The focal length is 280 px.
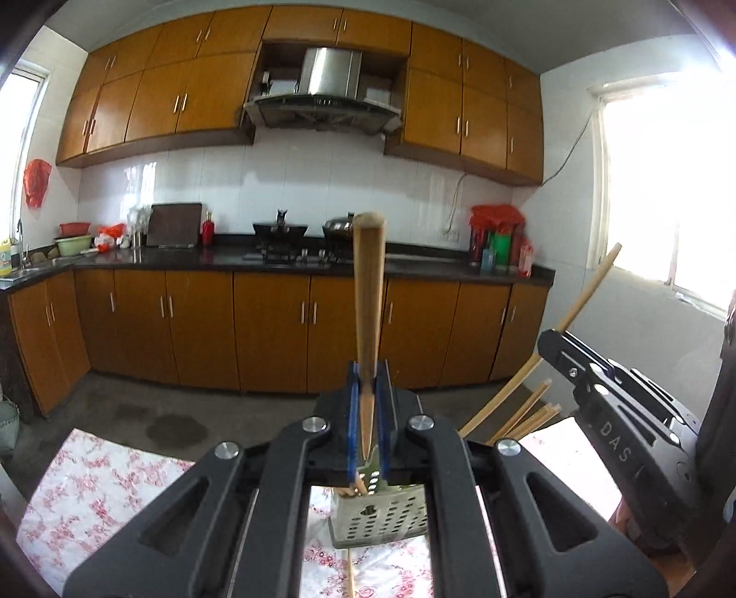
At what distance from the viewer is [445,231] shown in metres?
1.960

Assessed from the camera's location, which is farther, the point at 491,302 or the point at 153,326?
the point at 491,302

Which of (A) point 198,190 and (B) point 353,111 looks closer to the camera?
(B) point 353,111

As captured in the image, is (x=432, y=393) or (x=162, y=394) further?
(x=432, y=393)

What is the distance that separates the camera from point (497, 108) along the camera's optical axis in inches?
55.71

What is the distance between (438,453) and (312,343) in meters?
1.368

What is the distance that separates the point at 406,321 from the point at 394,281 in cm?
22.4

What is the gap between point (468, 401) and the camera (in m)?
1.575

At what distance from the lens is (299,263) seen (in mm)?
1312

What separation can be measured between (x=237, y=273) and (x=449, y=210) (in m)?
1.492

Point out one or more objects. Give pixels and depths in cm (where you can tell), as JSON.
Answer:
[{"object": "holder", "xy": [377, 520], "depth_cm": 23.1}, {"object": "wooden chopstick", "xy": [368, 295]}, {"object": "loose chopstick", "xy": [350, 575]}, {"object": "floral tablecloth", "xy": [101, 479]}]

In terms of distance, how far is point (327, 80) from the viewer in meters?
1.241

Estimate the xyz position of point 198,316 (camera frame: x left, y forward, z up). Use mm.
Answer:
(833, 1226, -82)

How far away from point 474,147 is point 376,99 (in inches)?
29.67

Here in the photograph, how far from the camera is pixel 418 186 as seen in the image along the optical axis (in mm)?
1837

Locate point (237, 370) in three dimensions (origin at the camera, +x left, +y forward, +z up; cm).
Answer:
(67.8, 135.0, -36.8)

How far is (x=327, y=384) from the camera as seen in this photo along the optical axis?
1479 mm

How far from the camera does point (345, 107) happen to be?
3.999 feet
